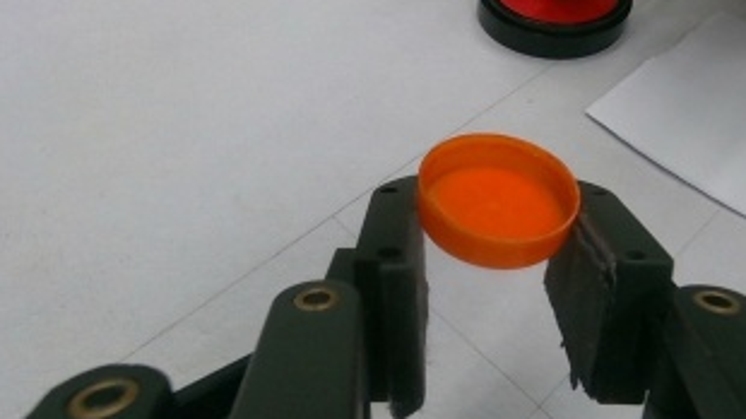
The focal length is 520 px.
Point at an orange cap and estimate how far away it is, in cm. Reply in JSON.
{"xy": [496, 189], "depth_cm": 10.7}
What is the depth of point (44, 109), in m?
0.202
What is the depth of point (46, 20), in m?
0.232
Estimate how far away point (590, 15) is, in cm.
22.4
